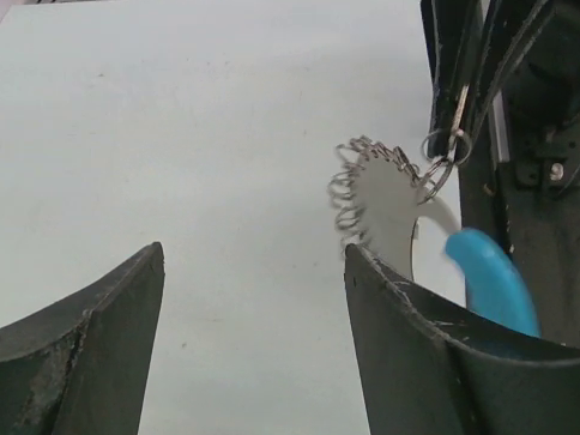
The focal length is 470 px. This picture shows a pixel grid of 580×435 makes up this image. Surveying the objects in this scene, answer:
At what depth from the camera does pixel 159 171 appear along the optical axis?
0.53 metres

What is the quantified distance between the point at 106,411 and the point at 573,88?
1.544ft

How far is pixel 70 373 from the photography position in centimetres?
7.6

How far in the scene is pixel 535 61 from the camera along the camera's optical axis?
0.43 m

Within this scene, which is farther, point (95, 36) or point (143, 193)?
point (95, 36)

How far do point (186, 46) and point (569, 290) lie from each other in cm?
53.9

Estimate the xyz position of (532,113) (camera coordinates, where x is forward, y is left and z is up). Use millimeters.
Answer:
(479, -242, 105)

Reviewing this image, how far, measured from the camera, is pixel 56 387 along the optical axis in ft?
0.23

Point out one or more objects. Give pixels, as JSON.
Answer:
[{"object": "keys", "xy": [388, 197]}, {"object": "keyring", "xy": [446, 149]}, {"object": "blue strap", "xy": [491, 278]}]

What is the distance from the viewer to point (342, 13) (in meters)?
0.64

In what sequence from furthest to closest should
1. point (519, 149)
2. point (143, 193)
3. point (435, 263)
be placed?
1. point (143, 193)
2. point (519, 149)
3. point (435, 263)

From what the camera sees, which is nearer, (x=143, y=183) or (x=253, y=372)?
(x=253, y=372)

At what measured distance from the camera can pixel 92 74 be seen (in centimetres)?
63.8

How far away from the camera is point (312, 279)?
0.45 meters

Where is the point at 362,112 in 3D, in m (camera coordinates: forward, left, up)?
(0.542, -0.083, 0.122)

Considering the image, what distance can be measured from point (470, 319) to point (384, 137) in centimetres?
44.6

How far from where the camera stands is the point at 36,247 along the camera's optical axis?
0.50m
